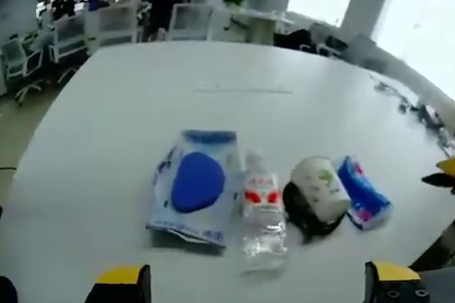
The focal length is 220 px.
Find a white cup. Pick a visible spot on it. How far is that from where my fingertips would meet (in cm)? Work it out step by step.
Where the fingertips would meet: at (248, 258), depth ≈ 12.4 cm
White cup: at (314, 175), depth ≈ 29.7 cm
Forward = object depth - fingertip depth = 29.7 - 12.4 = 17.3 cm
Right of the fingertips ≈ 8.9 cm
Down from the fingertips ≈ -4.9 cm
Straight-line distance = √(forward² + right² + down²) = √(17.3² + 8.9² + (-4.9)²) = 20.1 cm
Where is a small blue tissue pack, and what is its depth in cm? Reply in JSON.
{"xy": [197, 185], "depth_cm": 31.2}
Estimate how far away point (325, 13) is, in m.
2.747
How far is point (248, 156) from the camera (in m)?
0.374
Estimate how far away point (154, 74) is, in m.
0.572
